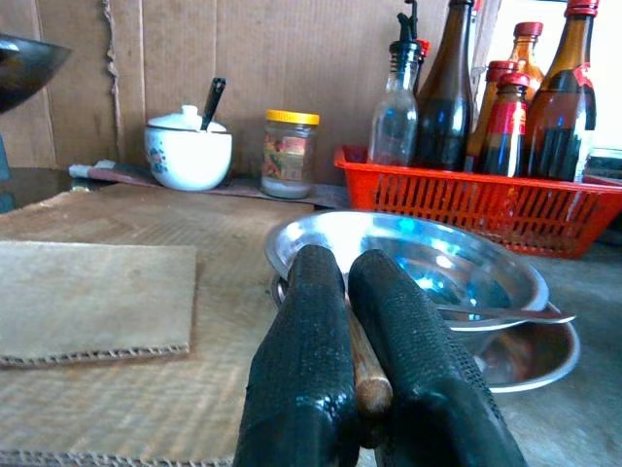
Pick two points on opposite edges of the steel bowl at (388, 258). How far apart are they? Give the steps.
Actual size: about 14.7 cm
Opposite edges: (280, 225), (545, 307)
Size in the image = sqrt((545 - 280)^2 + (307 - 225)^2) = 277 px
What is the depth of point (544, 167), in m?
0.407
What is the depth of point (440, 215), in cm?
40.1
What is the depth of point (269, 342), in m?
0.064
